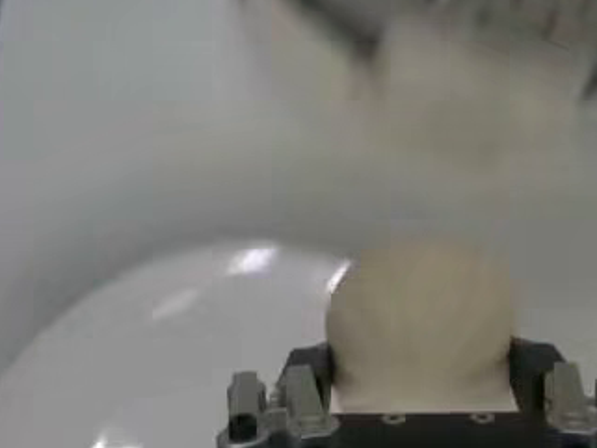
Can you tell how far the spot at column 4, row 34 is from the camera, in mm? 420mm.
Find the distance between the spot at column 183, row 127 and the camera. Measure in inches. About 16.6in.
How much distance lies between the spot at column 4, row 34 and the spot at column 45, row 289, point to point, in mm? I get 164mm.
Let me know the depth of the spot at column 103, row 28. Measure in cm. Depth: 42.4cm.
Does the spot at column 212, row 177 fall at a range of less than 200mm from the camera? no
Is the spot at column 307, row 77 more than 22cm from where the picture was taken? yes
